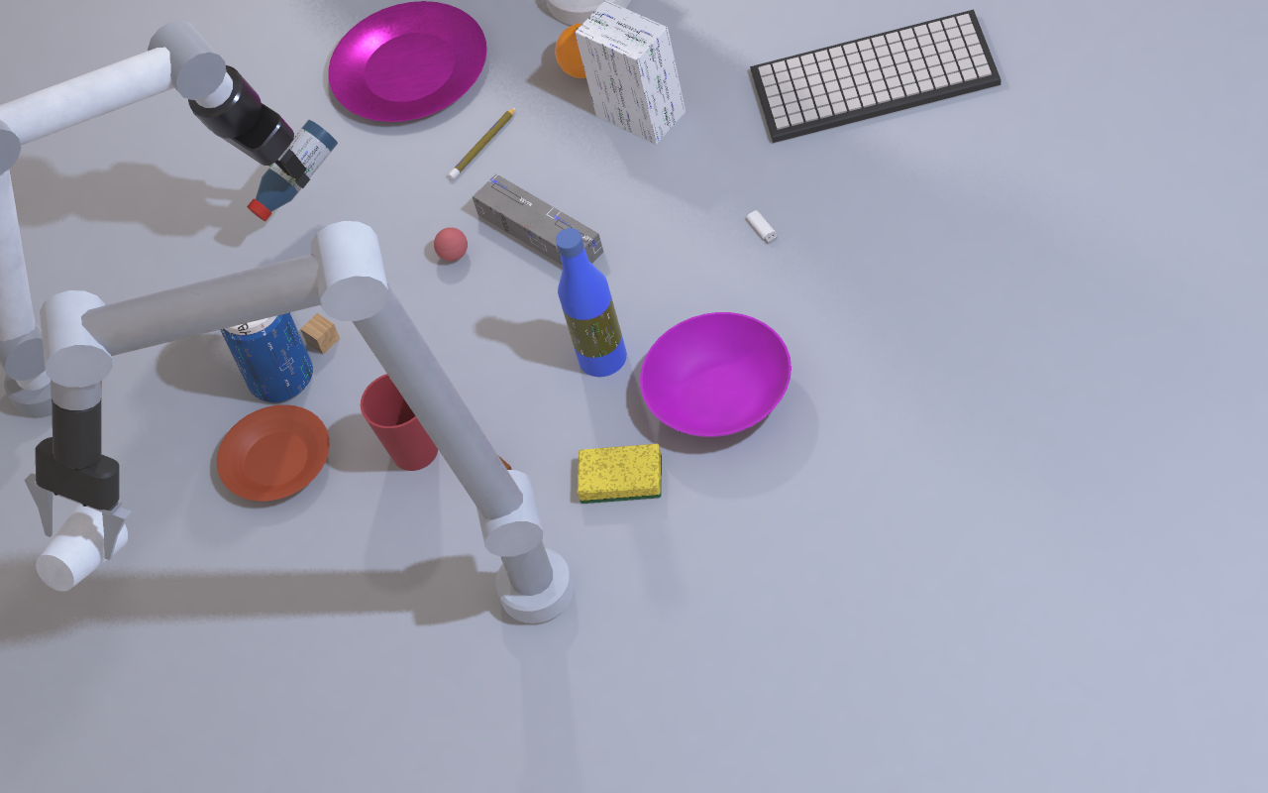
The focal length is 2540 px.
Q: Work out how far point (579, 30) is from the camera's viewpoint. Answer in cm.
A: 320 cm
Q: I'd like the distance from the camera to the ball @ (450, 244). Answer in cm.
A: 319 cm
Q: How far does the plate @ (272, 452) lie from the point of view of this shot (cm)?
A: 309 cm
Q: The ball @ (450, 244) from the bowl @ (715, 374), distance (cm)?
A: 39 cm
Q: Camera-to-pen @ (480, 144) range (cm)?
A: 332 cm
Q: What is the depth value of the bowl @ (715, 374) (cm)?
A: 305 cm
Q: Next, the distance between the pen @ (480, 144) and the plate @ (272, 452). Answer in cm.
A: 52 cm
